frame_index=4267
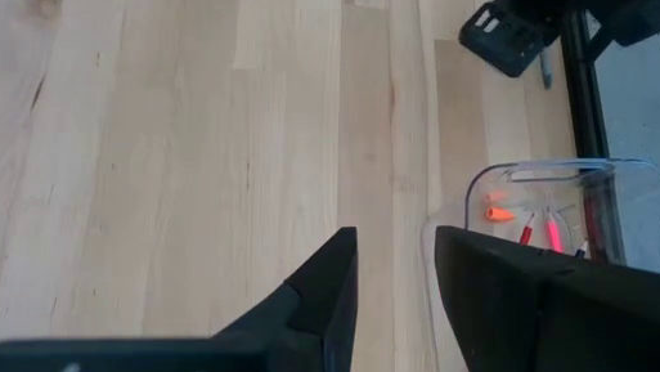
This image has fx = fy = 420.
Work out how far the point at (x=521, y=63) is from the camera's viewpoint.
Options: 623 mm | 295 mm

295 mm

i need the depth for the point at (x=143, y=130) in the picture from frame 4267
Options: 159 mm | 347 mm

347 mm

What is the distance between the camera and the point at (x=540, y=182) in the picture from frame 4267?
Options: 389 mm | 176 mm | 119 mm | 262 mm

389 mm

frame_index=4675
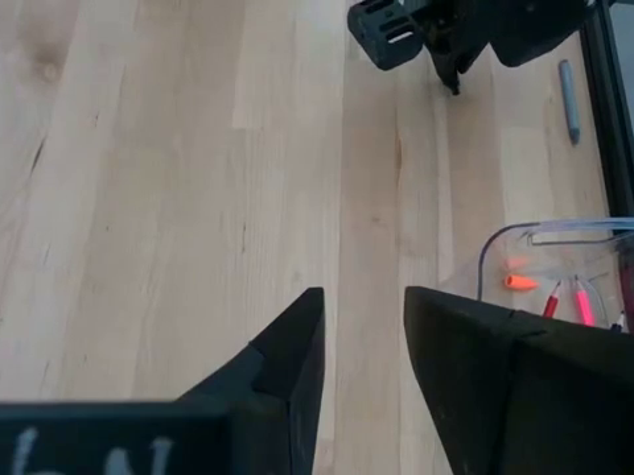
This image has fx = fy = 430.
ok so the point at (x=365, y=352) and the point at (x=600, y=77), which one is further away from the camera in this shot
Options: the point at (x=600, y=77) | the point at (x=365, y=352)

the point at (x=600, y=77)

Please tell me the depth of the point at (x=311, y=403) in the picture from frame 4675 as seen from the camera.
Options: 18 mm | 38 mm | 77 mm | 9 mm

77 mm

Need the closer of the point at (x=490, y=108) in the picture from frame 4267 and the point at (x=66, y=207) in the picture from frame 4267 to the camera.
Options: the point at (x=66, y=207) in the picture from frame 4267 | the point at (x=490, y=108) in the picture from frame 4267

the point at (x=66, y=207) in the picture from frame 4267

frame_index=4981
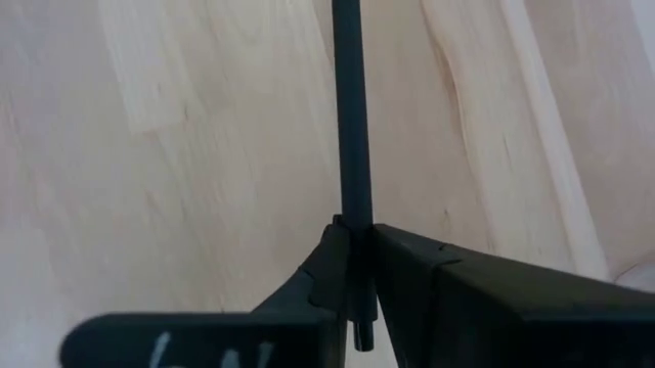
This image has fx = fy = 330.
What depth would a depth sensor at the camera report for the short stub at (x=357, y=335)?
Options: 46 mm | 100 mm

100 mm

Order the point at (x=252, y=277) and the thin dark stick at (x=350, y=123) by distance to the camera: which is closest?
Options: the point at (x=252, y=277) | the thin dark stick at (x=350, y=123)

the thin dark stick at (x=350, y=123)

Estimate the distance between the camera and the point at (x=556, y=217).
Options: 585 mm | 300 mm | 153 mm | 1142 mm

153 mm

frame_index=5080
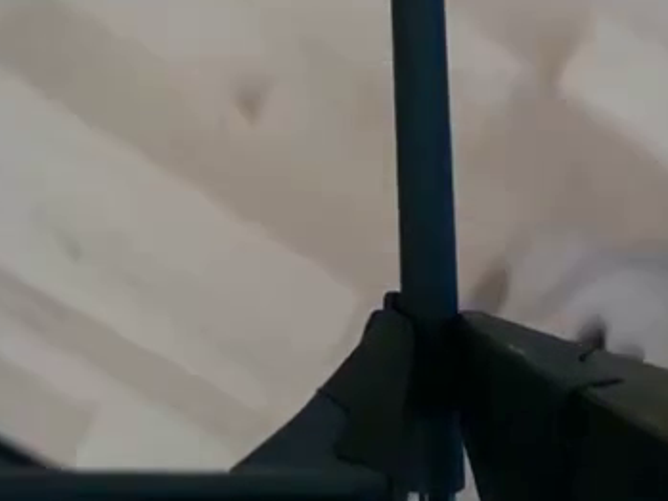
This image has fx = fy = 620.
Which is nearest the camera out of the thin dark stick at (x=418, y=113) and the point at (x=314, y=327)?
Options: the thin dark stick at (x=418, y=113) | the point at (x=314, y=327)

the thin dark stick at (x=418, y=113)

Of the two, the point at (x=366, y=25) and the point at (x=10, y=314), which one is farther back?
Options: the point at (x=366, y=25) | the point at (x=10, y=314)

the point at (x=10, y=314)

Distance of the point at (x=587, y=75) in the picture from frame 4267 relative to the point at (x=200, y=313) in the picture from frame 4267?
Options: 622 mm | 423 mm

423 mm

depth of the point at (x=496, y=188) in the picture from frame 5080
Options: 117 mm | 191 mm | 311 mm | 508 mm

311 mm

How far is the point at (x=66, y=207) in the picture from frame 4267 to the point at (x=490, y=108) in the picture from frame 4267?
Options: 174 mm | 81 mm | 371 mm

371 mm

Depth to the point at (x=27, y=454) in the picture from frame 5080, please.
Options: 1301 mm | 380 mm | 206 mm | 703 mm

380 mm

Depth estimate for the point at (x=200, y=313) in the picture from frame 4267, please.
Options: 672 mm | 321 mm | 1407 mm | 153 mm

321 mm

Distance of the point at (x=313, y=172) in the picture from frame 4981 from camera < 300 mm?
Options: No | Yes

Yes

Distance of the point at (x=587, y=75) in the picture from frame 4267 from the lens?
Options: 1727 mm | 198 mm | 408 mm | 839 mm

408 mm

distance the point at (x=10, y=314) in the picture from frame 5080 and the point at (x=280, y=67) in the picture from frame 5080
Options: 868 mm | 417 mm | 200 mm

200 mm

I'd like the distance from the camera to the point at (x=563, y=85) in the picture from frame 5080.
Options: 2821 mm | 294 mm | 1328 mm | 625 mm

294 mm

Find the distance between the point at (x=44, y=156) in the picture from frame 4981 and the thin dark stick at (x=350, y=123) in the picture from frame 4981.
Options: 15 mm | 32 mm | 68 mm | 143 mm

143 mm

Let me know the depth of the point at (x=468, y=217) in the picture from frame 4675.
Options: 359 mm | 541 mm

359 mm

